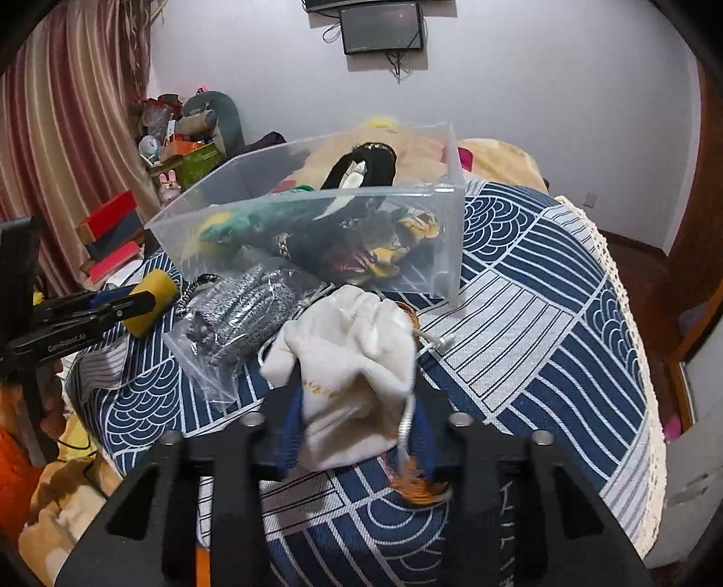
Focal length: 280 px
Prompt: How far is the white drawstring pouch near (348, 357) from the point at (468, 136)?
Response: 155 cm

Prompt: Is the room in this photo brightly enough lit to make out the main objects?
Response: Yes, the lighting is bright enough to make out the main objects clearly.

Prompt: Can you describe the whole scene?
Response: A table covered with a navy and white patterned cloth holds a clear plastic bin of colourful items, a plastic bag with something silvery grey in it, and a white cloth pouch. Black gripper jaws reach in from the bottom, and another black device is at the left. Behind the table are a striped curtain, a pile of assorted things and a pale wall with a dark screen-like panel mounted on it.

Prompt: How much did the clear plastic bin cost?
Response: I can't tell the bin's price from the photo.

